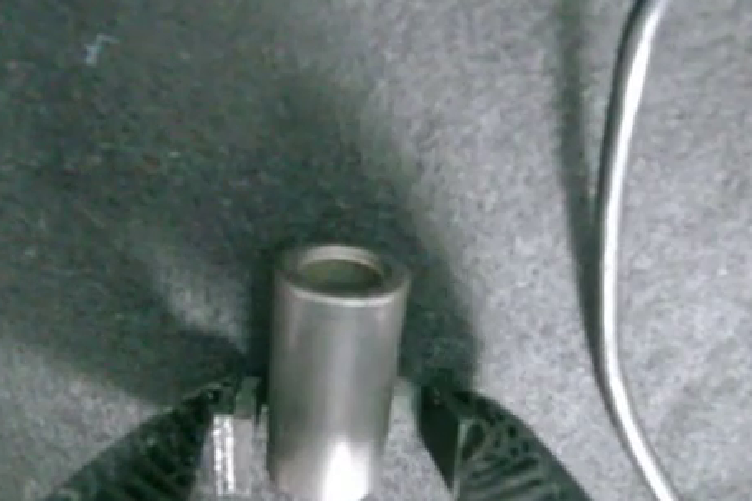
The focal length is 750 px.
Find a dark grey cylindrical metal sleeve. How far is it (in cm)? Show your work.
Position in the image: (342, 295)
Edges: (271, 369), (394, 382)
Size in the image = sqrt((394 - 271)^2 + (382 - 369)^2) = 124 px
Physical size ≈ 2.2 cm
Depth = focal length * physical size / size in the image = 750 * 2.2 / 124 = 13.3 cm
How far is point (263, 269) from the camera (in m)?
0.14
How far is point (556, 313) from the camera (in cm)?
14.4
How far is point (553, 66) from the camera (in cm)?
12.2
